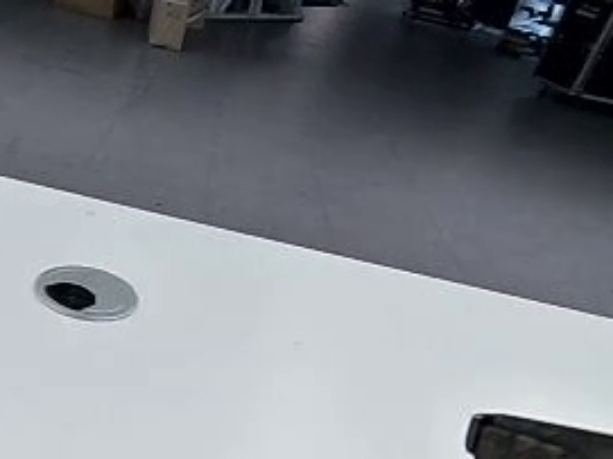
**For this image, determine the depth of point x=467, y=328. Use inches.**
18.3 inches

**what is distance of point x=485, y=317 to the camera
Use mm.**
485 millimetres

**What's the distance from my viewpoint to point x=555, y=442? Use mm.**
87 millimetres

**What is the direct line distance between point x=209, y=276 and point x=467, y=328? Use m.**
0.165 metres

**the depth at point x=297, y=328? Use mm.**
403 millimetres

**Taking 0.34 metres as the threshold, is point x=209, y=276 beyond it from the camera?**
yes

